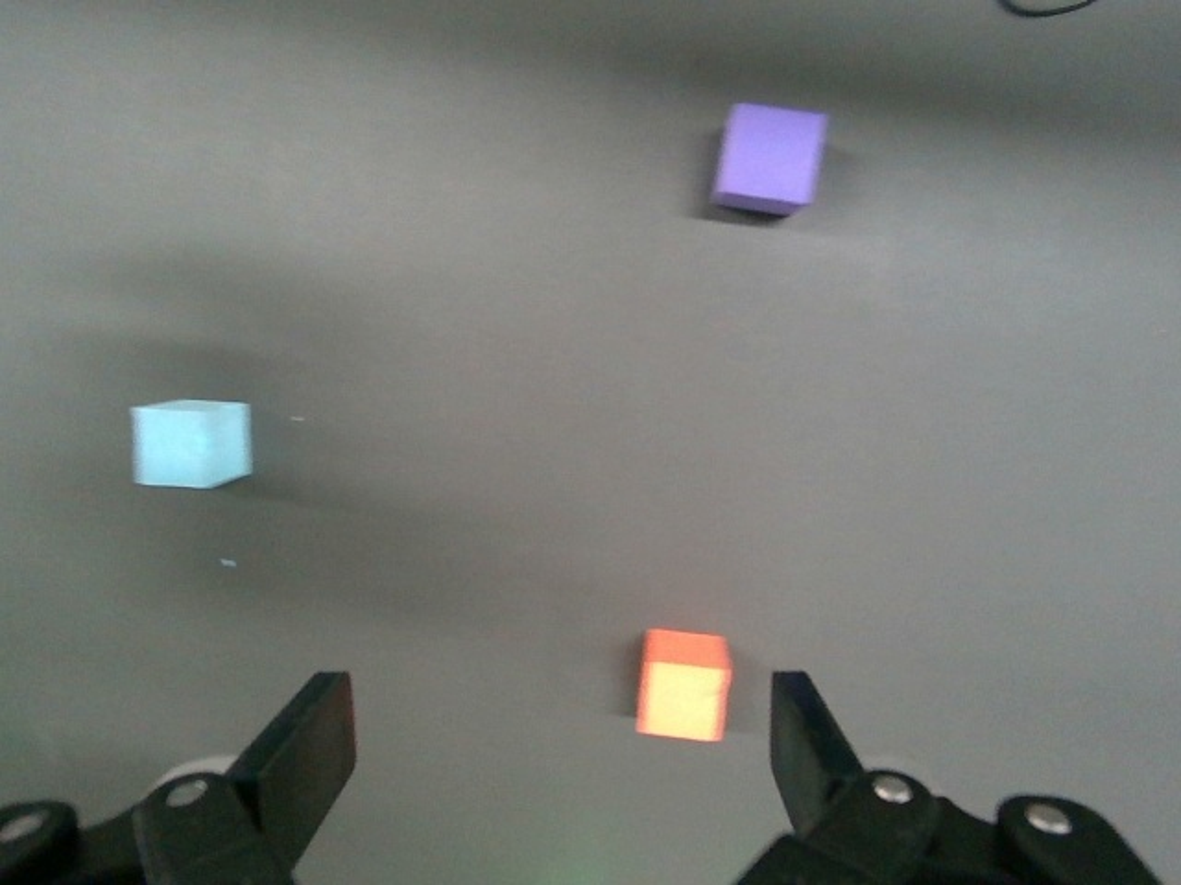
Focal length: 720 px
> If this photo were printed mirror-reversed across a two-page spread, which page would the purple block at 772,146 be on, left or right?
left
> To swap the cube at 190,443 and the purple block at 772,146, which way should someone at the camera slide the cube at 190,443, left or right?
right
> If someone looked at this image through the back of the sheet, on which side of the orange block at 687,664 would they see the cube at 190,443, right or left?
right
